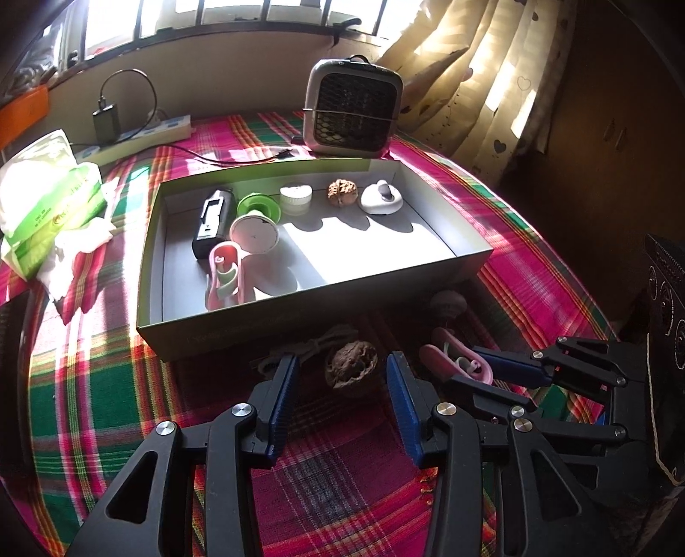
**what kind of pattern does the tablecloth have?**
it has a bright plaid pattern with crossing stripes.

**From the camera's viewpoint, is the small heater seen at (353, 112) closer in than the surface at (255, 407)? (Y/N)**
N

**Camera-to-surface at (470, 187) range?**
35.2 centimeters

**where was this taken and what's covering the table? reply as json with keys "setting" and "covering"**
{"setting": "indoors, by a window", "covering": "cloth"}

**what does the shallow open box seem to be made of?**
it looks like it's made of cardboard.

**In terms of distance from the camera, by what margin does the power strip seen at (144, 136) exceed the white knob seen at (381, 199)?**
3.9 centimeters

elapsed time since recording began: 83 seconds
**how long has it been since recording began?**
it's been 83 seconds since recording began.

